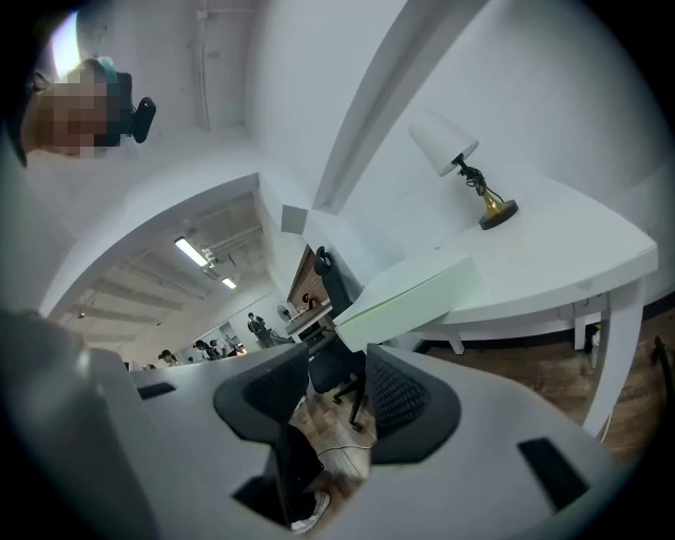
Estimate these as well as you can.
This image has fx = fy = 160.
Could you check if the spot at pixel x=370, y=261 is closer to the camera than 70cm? No
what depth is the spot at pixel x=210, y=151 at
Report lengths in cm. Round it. 115
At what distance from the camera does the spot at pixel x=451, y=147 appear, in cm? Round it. 32
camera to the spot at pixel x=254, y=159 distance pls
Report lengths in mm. 1294
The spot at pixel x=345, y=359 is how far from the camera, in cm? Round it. 92
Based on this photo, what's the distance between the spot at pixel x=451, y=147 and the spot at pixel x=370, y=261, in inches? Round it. 37
